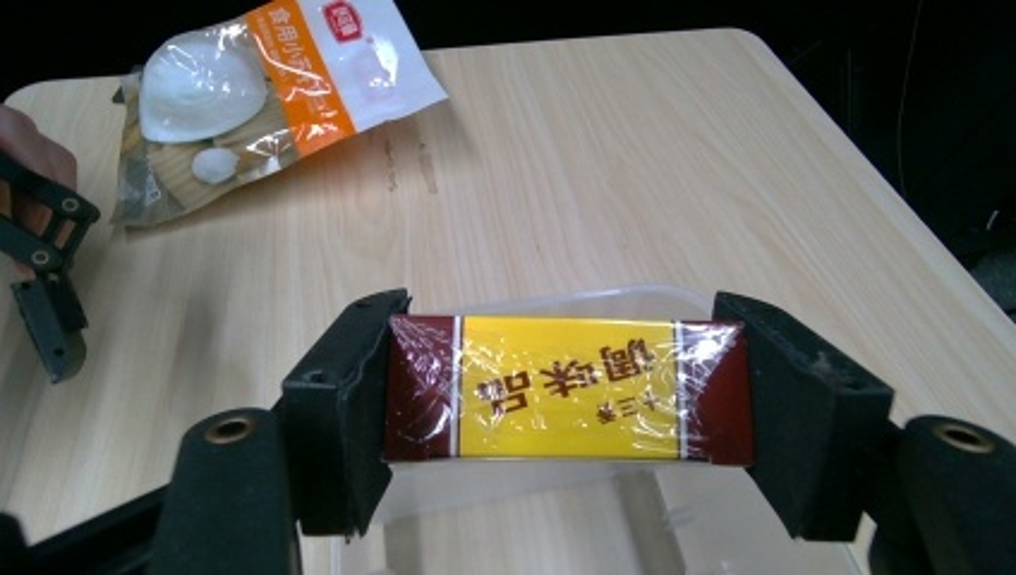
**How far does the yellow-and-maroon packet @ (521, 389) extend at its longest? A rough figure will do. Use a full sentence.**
At full length, the yellow-and-maroon packet @ (521, 389) measures close to 57 mm.

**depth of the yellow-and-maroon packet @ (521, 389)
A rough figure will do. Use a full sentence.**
The camera depth at the yellow-and-maroon packet @ (521, 389) is 80 mm.

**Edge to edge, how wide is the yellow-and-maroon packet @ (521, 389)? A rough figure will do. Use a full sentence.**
To fit around the yellow-and-maroon packet @ (521, 389), the fingers should spread 21 mm.

